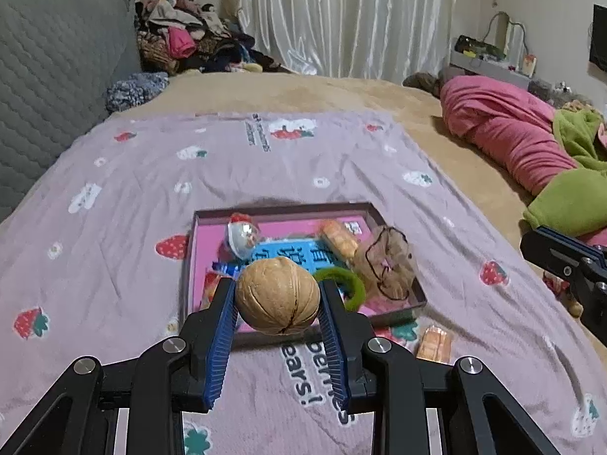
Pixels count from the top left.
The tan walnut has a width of 0.031 meters.
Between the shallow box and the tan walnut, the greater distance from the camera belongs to the shallow box.
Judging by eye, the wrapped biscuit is 0.454 meters from the camera.
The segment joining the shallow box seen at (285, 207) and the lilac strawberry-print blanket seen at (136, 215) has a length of 0.267 meters.
